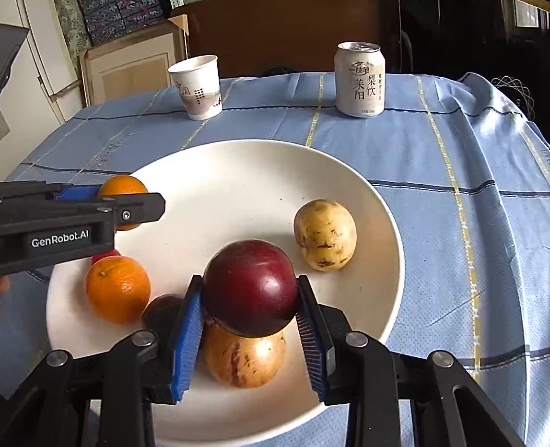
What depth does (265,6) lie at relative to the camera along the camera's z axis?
0.92 meters

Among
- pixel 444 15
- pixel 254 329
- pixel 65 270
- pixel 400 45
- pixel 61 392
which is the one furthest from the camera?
pixel 400 45

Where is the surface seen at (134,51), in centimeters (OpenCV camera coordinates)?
(-62.4, -78.2, 106.5)

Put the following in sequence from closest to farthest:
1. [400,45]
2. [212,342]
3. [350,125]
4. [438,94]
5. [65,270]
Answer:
1. [212,342]
2. [65,270]
3. [350,125]
4. [438,94]
5. [400,45]

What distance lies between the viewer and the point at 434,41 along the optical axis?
79.1cm

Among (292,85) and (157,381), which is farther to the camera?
(292,85)

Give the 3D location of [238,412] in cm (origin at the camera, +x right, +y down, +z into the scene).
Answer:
(-1.7, 9.9, 13.1)

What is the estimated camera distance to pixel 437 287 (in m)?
0.18

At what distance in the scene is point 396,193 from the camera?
0.25m

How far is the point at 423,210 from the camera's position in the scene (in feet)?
0.77

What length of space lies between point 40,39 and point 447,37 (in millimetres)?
1774

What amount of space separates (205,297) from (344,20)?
3.763 ft

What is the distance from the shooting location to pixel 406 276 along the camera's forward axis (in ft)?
0.64

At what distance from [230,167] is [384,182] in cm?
14.8

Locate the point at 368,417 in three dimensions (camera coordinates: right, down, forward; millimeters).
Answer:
(20, 40, 49)

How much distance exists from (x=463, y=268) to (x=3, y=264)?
26.6cm

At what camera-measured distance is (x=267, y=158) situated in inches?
10.59

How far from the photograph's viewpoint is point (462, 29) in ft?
2.37

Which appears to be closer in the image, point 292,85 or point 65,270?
point 65,270

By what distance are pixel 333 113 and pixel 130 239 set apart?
11.42 inches

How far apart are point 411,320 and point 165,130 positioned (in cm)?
39.2

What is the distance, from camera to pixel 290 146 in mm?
261
